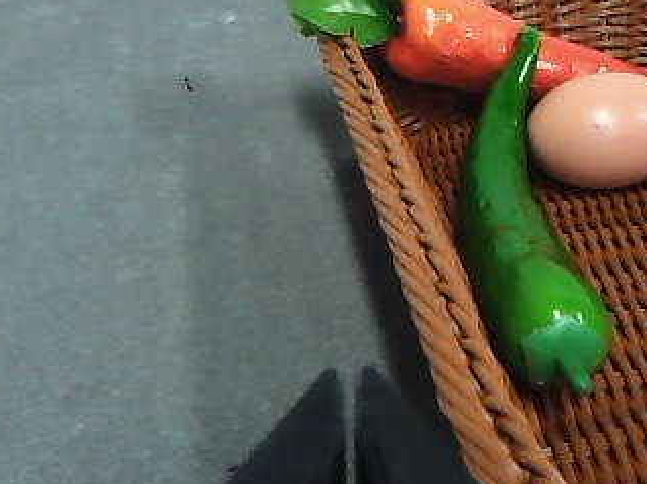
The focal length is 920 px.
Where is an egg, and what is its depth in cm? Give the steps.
Position in the image: (609, 129)
Endpoints: (607, 74), (607, 188)
Size in pixels = 188 - 74 = 114 px
Real size ~ 4.3 cm
Distance = focal length * real size / size in pixels = 920 * 4.3 / 114 = 34.7 cm
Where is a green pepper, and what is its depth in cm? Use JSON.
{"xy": [546, 318], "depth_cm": 25.4}
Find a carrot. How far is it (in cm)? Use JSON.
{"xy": [454, 39], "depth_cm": 36.8}
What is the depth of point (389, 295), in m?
0.334
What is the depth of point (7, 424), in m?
0.289
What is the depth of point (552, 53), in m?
0.380
